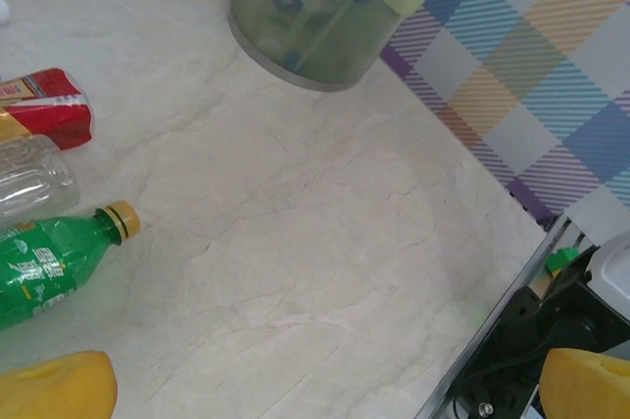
The separation between the fingertips and the green bottle at pixel (38, 267) measures 251 mm.
